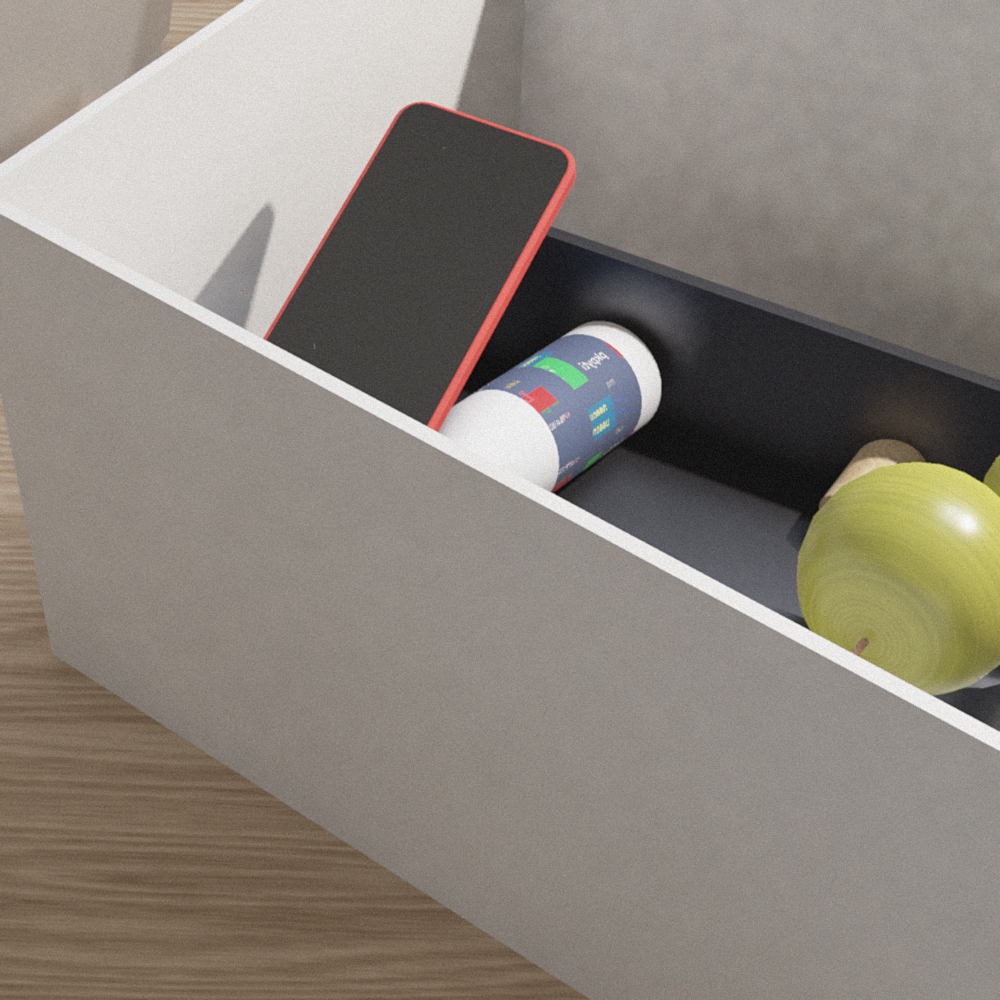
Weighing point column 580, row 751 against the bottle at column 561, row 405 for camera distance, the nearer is point column 580, row 751.
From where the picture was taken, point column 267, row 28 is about 27.7 inches away.
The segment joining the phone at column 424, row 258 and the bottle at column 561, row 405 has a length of 3.2 inches.
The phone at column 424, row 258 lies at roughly 27.3 inches from the camera.
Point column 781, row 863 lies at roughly 22.4 inches from the camera.
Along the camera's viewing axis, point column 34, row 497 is 28.0 inches out.
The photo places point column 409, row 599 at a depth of 23.8 inches.
